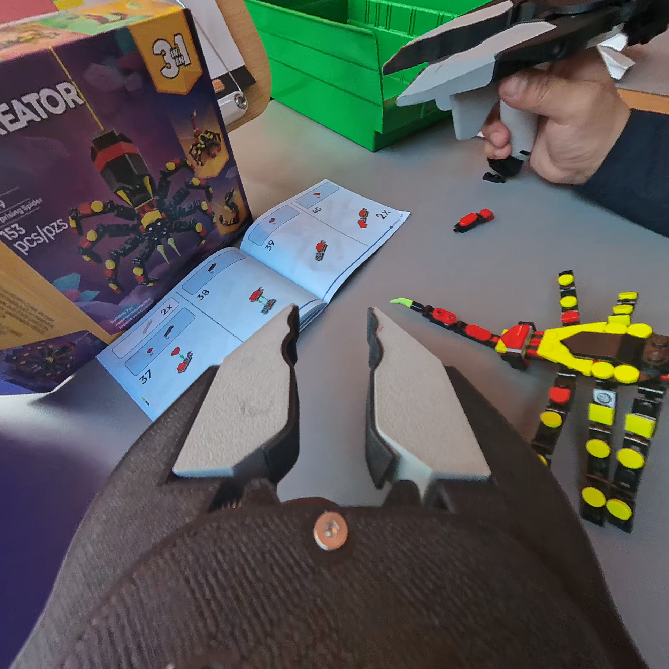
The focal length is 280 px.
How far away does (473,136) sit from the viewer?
23.9cm

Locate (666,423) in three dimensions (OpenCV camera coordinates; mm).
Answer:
(192, 51, 162)

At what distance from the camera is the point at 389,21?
41.6cm

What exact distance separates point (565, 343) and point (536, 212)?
0.18 m

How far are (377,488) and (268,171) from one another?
33.5cm

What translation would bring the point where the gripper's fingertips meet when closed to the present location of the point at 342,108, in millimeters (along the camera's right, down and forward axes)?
(10, -250, 177)

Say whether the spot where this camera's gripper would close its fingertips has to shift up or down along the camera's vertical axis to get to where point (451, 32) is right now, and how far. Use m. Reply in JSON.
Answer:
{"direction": "up", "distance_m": 0.226}

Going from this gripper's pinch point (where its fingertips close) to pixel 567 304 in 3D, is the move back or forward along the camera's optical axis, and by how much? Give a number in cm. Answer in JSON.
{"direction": "forward", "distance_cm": 2.7}

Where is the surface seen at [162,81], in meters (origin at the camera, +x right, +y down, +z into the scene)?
(-0.095, -0.139, 0.154)

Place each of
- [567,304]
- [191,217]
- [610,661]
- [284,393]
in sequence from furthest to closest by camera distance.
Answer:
[191,217]
[567,304]
[284,393]
[610,661]

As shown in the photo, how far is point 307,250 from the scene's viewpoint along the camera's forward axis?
9.33 inches

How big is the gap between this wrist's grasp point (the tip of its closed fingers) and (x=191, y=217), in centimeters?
13.9

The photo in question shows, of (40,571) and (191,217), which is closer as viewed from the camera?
(40,571)

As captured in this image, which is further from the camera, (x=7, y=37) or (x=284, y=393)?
(x=7, y=37)

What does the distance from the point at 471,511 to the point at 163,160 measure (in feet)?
0.75

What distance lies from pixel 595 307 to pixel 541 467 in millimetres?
208

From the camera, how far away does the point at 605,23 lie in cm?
17.6

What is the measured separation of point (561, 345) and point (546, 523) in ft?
0.43

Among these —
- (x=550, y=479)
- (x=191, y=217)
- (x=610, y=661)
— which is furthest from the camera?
(x=191, y=217)

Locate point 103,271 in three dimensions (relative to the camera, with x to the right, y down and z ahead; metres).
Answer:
(-0.144, -0.039, 0.175)

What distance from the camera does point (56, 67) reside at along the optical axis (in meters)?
0.12

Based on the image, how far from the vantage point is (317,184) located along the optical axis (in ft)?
0.97

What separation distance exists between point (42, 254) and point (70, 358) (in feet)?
0.23

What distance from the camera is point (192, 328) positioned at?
19.7 centimetres

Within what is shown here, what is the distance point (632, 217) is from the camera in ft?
0.82

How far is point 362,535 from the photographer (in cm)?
4.9
